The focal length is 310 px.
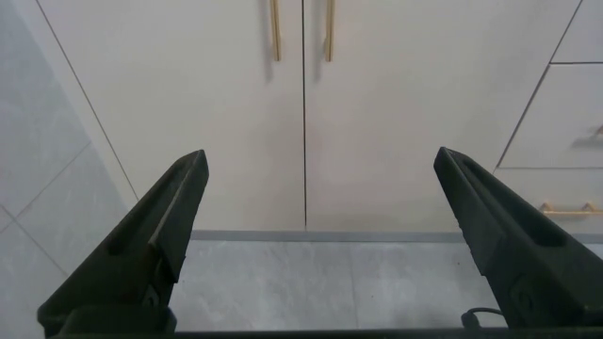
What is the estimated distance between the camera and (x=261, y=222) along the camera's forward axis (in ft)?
2.62

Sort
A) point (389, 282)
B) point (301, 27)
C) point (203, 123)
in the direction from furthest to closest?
point (389, 282) > point (203, 123) > point (301, 27)

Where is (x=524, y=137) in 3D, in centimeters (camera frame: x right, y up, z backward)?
(44.5, 6.7, -60.0)

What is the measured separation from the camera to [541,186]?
0.68 m

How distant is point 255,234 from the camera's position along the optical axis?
2.974 feet

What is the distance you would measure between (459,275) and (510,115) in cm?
47.0

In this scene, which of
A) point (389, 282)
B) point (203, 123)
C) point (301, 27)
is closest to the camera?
point (301, 27)

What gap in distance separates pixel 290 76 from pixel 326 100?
0.08 meters

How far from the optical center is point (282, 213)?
77.5 cm

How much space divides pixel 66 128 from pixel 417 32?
654mm

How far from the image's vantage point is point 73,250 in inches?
23.87

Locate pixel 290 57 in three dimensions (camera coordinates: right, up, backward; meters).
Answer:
(-0.017, 0.193, -0.516)

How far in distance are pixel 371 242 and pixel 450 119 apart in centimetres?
46.6

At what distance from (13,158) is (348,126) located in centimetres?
56.7

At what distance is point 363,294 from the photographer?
0.79 metres

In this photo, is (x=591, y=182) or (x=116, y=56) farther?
(x=591, y=182)

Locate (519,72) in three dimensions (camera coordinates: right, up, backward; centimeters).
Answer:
(37.4, 17.1, -51.5)

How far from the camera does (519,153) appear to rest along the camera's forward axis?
0.62m

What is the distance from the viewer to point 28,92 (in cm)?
50.2

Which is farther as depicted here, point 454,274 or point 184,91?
point 454,274

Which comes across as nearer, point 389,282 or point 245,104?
point 245,104

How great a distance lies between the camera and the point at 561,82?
52.3 centimetres

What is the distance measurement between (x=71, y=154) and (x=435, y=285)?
90.0 centimetres
